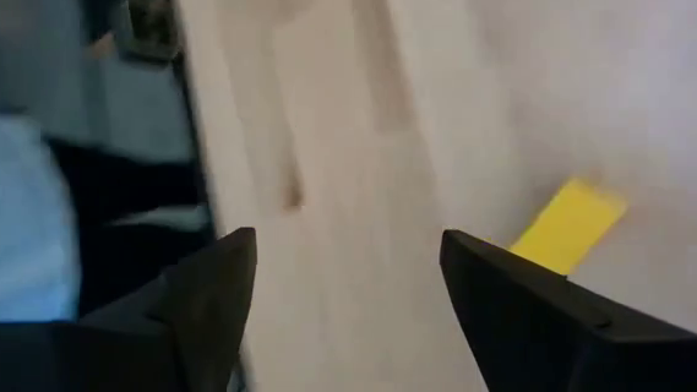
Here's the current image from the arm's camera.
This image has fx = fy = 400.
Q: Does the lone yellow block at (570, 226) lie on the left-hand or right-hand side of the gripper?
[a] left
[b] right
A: [b] right
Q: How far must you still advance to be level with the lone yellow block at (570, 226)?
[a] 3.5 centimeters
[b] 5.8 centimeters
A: [b] 5.8 centimeters
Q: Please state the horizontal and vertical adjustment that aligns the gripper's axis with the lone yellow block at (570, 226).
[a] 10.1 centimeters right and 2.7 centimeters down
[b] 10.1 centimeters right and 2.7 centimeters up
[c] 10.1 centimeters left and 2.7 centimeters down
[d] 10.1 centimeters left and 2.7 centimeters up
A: [a] 10.1 centimeters right and 2.7 centimeters down
